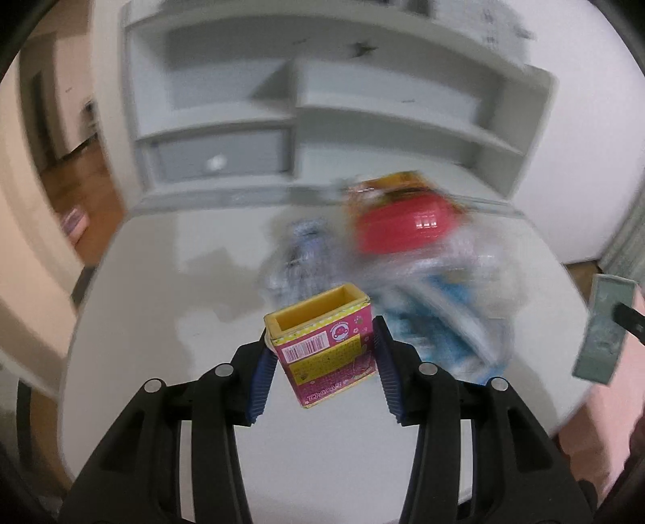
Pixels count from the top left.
**So how far away from us is the white table at <161, 302> in this picture? I need it in inches. Roughly is fine.**
about 8 in

**distance camera the spot at pixel <265, 447>
I need it in inches. Roughly is fine.**
about 5 in

**I'm trying to figure out if the spot at pixel <331, 158> or the pink-and-yellow carton at <323, 343> is closer to the camera. Which?**
the pink-and-yellow carton at <323, 343>

**From the camera's viewpoint, is the spot at pixel <349, 386> closer in than the spot at pixel <523, 373>? Yes or no?**
yes

**Depth of the spot at pixel <458, 387> from the viewer? I need it in inches. Roughly is fine.**
about 3 in

**What depth would a depth sensor at the camera report for the spot at pixel <491, 308>? I need it in inches. Roughly is fine.**
about 10 in

**Measure the straight-line distance from the spot at pixel <523, 373> to the white table at <161, 302>. I need it in inches. Roughly is fine.**
about 15 in

